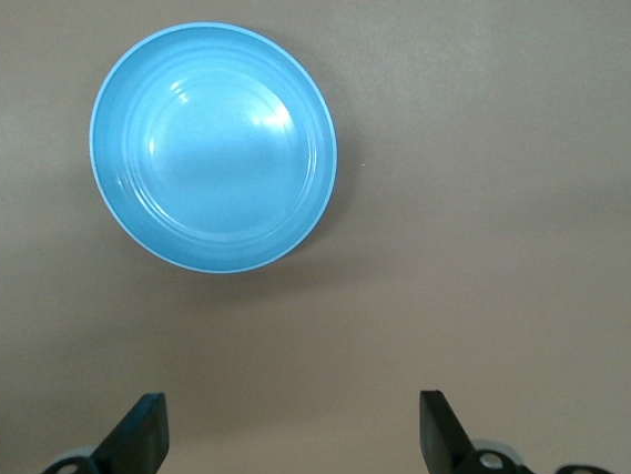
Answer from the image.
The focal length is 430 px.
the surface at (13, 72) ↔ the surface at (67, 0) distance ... 0.07 meters.
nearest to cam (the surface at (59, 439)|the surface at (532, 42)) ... The surface at (532, 42).
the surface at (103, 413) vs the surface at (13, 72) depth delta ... 0.09 meters.
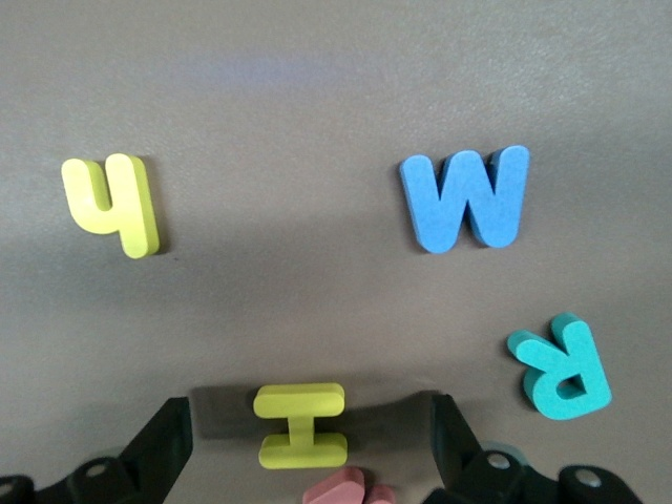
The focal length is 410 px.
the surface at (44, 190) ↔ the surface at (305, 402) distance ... 0.11 meters.
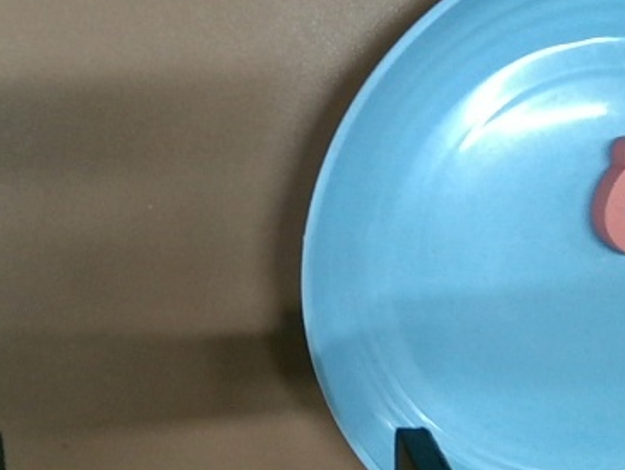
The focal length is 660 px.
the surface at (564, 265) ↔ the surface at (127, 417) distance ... 0.15 meters.
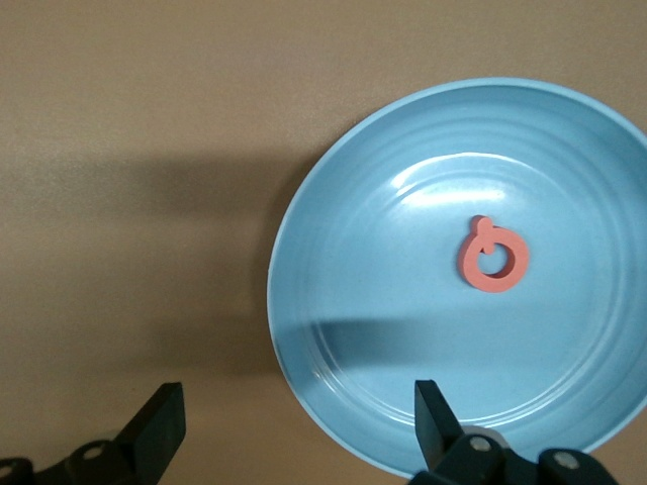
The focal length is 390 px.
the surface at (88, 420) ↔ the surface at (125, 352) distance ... 0.05 meters.
